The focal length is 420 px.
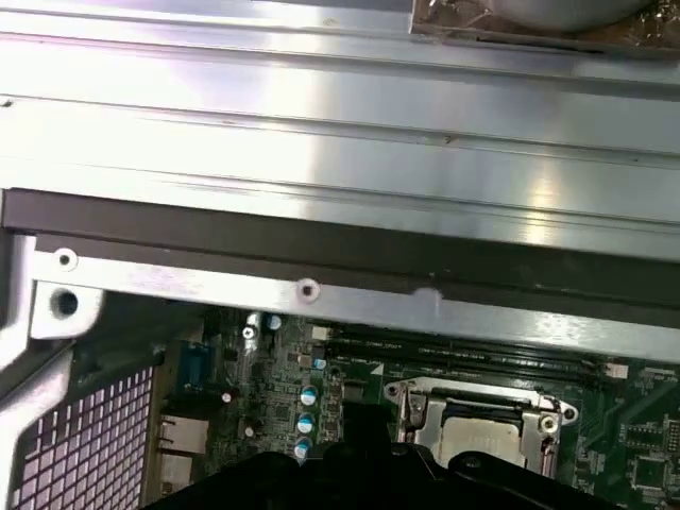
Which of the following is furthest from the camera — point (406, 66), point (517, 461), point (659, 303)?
point (406, 66)

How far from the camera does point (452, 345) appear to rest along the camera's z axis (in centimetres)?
22.7

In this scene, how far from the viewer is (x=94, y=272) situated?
0.085 meters

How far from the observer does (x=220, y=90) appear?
9.74 inches

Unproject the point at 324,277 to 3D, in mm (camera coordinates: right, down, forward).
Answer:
(-3, 3, 82)

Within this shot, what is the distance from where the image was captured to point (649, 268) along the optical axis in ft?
0.255

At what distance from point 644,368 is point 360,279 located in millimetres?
220

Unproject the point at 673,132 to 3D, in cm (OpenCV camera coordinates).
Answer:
(18.4, -7.1, 22.8)

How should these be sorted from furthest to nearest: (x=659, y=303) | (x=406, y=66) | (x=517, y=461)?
(x=406, y=66)
(x=517, y=461)
(x=659, y=303)

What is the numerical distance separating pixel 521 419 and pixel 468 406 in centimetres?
2.8

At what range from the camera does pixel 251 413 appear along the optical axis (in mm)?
236

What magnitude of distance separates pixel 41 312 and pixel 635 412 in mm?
270

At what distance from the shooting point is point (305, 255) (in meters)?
0.081

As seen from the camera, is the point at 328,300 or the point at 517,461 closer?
the point at 328,300

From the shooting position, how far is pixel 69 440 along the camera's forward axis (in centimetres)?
14.4

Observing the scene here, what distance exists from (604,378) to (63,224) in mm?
241

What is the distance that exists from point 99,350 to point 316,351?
0.385 feet

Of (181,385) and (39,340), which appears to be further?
(181,385)

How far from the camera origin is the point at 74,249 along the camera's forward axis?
0.279 feet

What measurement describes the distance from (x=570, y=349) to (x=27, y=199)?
112 millimetres

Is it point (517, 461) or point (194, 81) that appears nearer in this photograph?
point (517, 461)

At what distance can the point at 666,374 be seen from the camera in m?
0.222

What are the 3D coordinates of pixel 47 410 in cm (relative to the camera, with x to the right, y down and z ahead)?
(-7.0, 3.6, 10.1)
